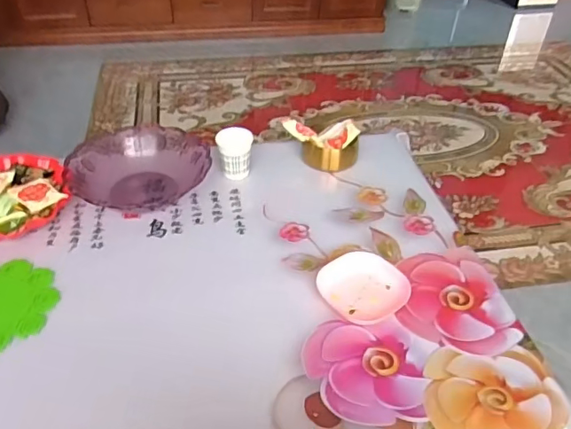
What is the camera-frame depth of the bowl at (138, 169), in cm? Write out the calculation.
Opposite edges: (66, 179), (211, 159)
Real size parallel to the image plane ≈ 27.5 cm
Apparent size = sqrt((211 - 66)^2 + (179 - 159)^2) = 146 px
Focal length ≈ 520 px
Depth = focal length * real size / apparent size = 520 * 27.5 / 146 = 97.9 cm
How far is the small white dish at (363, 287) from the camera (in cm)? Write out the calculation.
Opposite edges: (335, 258), (392, 314)
Real size parallel to the image plane ≈ 12.0 cm
Apparent size = sqrt((392 - 335)^2 + (314 - 258)^2) = 80 px
Depth = focal length * real size / apparent size = 520 * 12.0 / 80 = 78.0 cm
